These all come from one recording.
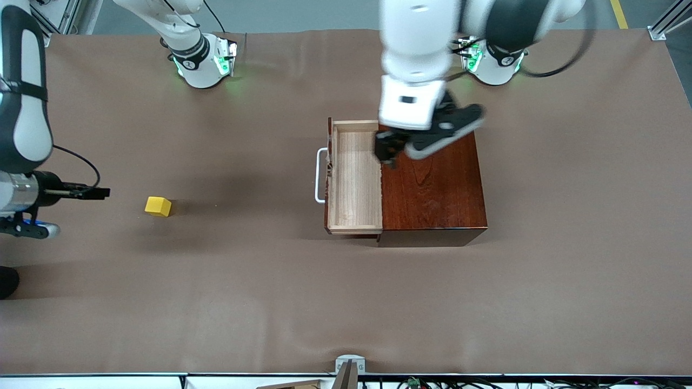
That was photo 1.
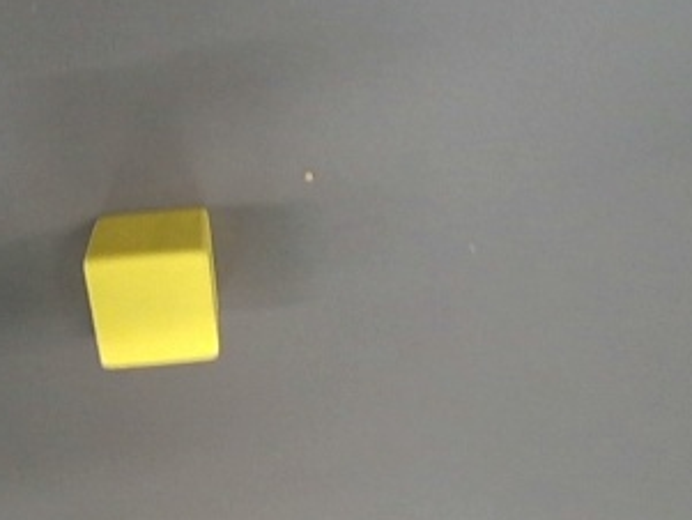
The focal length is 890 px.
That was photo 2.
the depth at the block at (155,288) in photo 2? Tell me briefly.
Depth: 36.1 centimetres.
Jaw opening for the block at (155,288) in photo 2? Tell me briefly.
Around 5.3 centimetres, I'd say.
